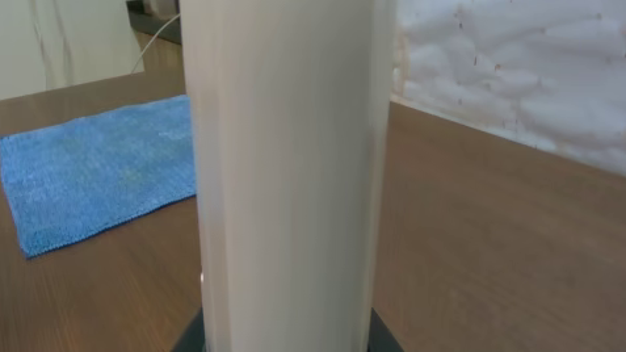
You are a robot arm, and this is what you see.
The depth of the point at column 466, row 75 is 531 millimetres.
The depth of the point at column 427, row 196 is 405 millimetres.
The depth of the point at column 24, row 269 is 318 millimetres.
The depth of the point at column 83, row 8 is 1496 millimetres.
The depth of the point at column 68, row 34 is 1496 millimetres.
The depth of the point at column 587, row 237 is 351 millimetres.
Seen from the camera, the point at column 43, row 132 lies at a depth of 554 millimetres.
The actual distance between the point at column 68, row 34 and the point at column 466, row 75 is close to 1499 millimetres.
